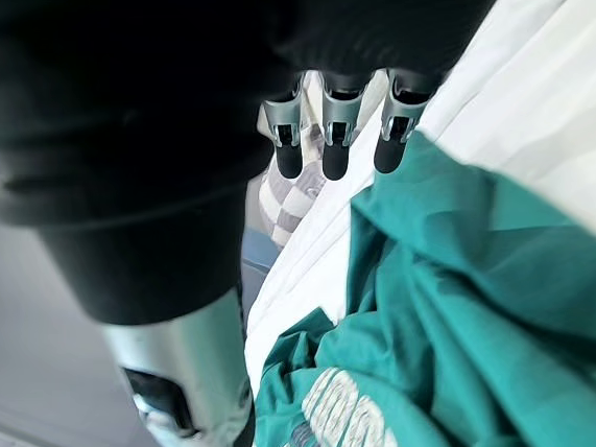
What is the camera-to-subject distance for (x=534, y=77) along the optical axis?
238 millimetres

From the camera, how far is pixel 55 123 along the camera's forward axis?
0.148ft

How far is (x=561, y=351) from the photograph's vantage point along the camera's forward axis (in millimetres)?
118

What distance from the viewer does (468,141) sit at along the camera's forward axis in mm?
283

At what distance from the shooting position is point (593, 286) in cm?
12.4

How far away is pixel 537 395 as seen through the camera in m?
0.100

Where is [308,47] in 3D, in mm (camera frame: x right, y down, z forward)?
(2, -32, 59)

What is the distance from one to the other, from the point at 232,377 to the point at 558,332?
130 millimetres

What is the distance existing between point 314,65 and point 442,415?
0.548 feet

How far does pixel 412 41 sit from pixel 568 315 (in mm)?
129

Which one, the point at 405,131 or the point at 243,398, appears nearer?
the point at 243,398

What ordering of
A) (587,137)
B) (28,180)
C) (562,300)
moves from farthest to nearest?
(587,137) > (562,300) > (28,180)

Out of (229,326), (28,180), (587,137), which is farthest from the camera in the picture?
(587,137)

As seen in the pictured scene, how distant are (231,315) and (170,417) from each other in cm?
3.0

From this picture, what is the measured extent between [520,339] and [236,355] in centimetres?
10.9

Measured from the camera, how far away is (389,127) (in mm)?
143

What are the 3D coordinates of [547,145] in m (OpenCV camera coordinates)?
(0.160, -0.050, 0.201)

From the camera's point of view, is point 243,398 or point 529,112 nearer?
point 243,398

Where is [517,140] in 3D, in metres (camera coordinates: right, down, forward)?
(0.158, -0.060, 0.229)

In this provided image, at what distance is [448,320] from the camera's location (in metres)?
0.151

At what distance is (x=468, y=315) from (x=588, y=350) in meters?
0.042

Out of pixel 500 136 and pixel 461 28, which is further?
pixel 500 136

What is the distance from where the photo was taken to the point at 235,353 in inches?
3.26
